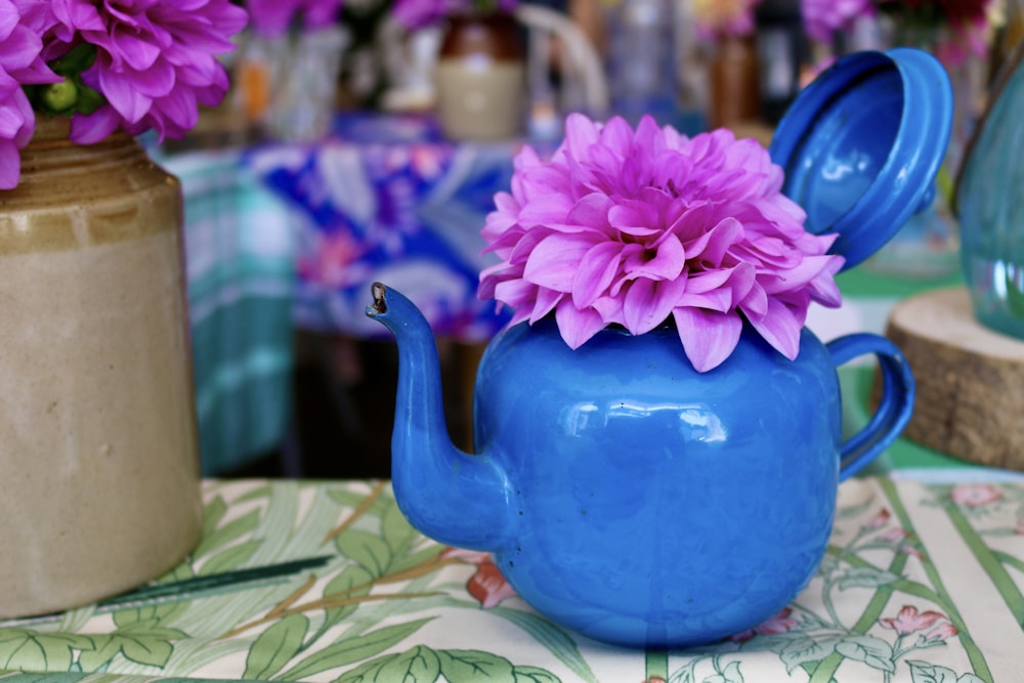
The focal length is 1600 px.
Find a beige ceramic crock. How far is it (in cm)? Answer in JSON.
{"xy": [481, 78], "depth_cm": 181.5}
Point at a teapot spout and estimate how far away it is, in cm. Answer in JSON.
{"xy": [428, 446], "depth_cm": 64.7}
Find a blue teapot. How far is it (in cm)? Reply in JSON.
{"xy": [670, 435], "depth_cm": 61.7}
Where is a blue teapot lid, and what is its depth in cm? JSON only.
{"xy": [866, 145], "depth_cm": 72.6}
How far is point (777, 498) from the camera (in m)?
0.632
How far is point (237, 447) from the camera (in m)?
1.751
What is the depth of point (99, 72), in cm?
68.5
